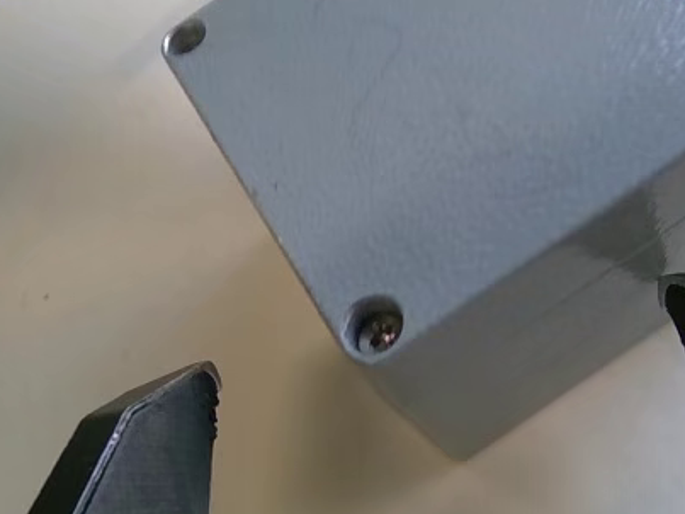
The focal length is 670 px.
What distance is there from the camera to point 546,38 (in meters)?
0.094

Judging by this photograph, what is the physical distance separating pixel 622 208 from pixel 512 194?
14mm

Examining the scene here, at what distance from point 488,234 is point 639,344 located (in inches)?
2.39

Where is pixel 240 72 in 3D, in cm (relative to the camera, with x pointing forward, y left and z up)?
(11.1, 1.6, 2.9)

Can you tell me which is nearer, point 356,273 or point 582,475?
point 356,273

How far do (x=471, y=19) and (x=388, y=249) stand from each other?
3.9cm

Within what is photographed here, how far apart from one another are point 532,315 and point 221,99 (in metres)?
0.059

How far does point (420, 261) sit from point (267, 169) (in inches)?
1.13

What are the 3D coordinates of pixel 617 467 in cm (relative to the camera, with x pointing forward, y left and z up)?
(12.3, -5.3, -4.0)

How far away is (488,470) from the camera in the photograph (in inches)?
5.10

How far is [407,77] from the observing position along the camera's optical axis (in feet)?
0.324

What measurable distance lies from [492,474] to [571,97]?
7.6cm

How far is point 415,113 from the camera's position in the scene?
0.312 feet

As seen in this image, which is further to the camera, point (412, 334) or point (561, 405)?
point (561, 405)

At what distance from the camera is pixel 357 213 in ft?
0.298

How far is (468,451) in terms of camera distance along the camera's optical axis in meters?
0.126

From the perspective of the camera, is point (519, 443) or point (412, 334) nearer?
point (412, 334)

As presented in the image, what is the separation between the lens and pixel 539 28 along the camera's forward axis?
0.095m

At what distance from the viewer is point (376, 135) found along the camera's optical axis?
9.6 cm

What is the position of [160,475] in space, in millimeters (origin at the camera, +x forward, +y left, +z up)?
(82, 22, -27)

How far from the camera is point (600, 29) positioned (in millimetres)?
92
